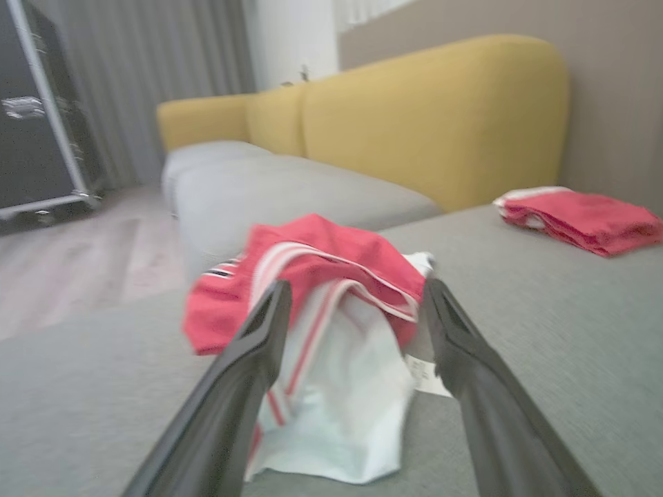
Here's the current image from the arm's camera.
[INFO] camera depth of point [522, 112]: 723 millimetres
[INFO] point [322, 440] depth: 186 millimetres
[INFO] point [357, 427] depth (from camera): 192 millimetres
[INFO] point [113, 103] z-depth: 2993 millimetres
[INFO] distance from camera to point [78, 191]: 2172 millimetres
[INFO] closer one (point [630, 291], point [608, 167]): point [630, 291]
